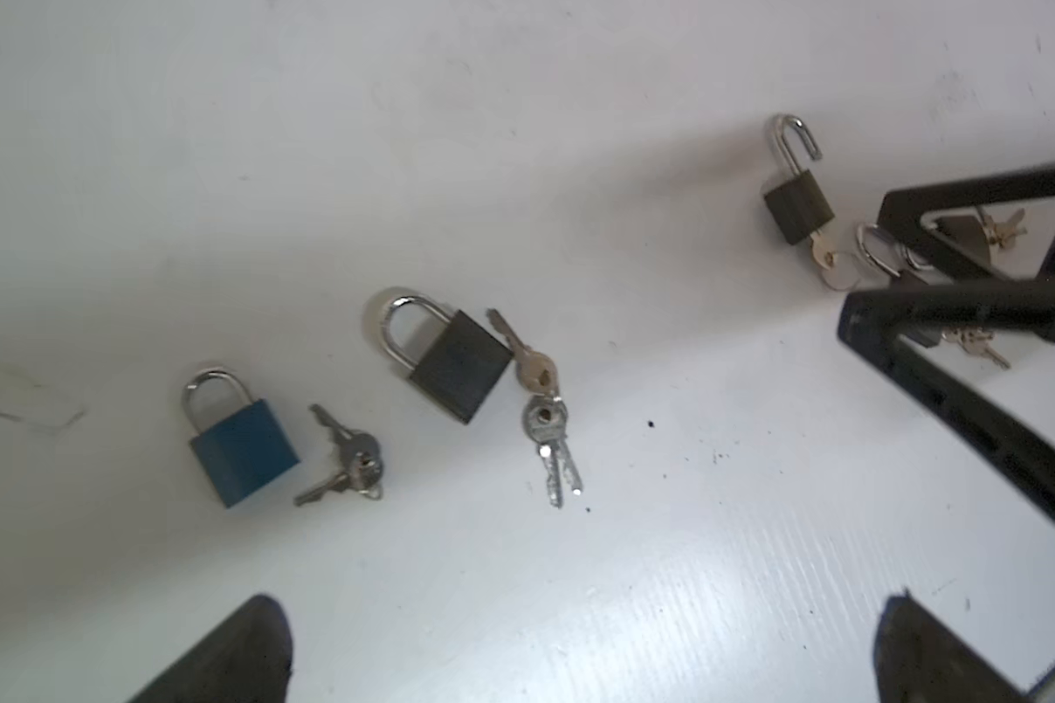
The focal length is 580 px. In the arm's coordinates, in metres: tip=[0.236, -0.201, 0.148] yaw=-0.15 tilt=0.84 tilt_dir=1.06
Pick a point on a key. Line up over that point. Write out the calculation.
Key: at (548, 413)
Spot straight below the gripper: (444, 557)
Offset right in the image ≈ 0.038 m
Offset up in the image ≈ 0.049 m
Image right, in the arm's axes = (cos(yaw), sin(yaw)) = (cos(-0.15), sin(-0.15)) = (0.989, -0.149)
Image up, in the arm's axes = (-sin(yaw), cos(yaw)) = (0.149, 0.989)
Move = offset right · image right + offset up · image up = 0.038 · (0.989, -0.149) + 0.049 · (0.149, 0.989) = (0.045, 0.043) m
New position = tip + move = (0.236, -0.201) + (0.045, 0.043) = (0.281, -0.158) m
Length of the move = √(0.045² + 0.043²) = 0.062 m
Lined up to begin with (within 0.02 m)? 0.062 ≥ 0.02, so no
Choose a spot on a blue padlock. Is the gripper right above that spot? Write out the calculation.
Blue padlock: at (245, 453)
Spot straight below the gripper: (444, 557)
Offset right in the image ≈ -0.068 m
Offset up in the image ≈ 0.033 m
Image right, in the arm's axes = (cos(yaw), sin(yaw)) = (cos(-0.15), sin(-0.15)) = (0.989, -0.149)
Image up, in the arm's axes = (-sin(yaw), cos(yaw)) = (0.149, 0.989)
Move = offset right · image right + offset up · image up = -0.068 · (0.989, -0.149) + 0.033 · (0.149, 0.989) = (-0.062, 0.043) m
New position = tip + move = (0.236, -0.201) + (-0.062, 0.043) = (0.174, -0.158) m
Length of the move = √((-0.062)² + 0.043²) = 0.075 m
Lined up (within 0.02 m)? 0.075 ≥ 0.02, so no
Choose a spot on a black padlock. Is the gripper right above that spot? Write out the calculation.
Black padlock: at (460, 366)
Spot straight below the gripper: (444, 557)
Offset right in the image ≈ 0.000 m
Offset up in the image ≈ 0.064 m
Image right, in the arm's axes = (cos(yaw), sin(yaw)) = (cos(-0.15), sin(-0.15)) = (0.989, -0.149)
Image up, in the arm's axes = (-sin(yaw), cos(yaw)) = (0.149, 0.989)
Move = offset right · image right + offset up · image up = 0.000 · (0.989, -0.149) + 0.064 · (0.149, 0.989) = (0.010, 0.063) m
New position = tip + move = (0.236, -0.201) + (0.010, 0.063) = (0.246, -0.138) m
Length of the move = √(0.010² + 0.063²) = 0.064 m
Lined up (within 0.02 m)? 0.064 ≥ 0.02, so no
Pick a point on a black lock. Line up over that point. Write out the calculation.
Black lock: at (798, 205)
Spot straight below the gripper: (444, 557)
Offset right in the image ≈ 0.165 m
Offset up in the image ≈ 0.149 m
Image right, in the arm's axes = (cos(yaw), sin(yaw)) = (cos(-0.15), sin(-0.15)) = (0.989, -0.149)
Image up, in the arm's axes = (-sin(yaw), cos(yaw)) = (0.149, 0.989)
Move = offset right · image right + offset up · image up = 0.165 · (0.989, -0.149) + 0.149 · (0.149, 0.989) = (0.185, 0.123) m
New position = tip + move = (0.236, -0.201) + (0.185, 0.123) = (0.421, -0.078) m
Length of the move = √(0.185² + 0.123²) = 0.222 m
Lined up to begin with (within 0.02 m)? 0.222 ≥ 0.02, so no
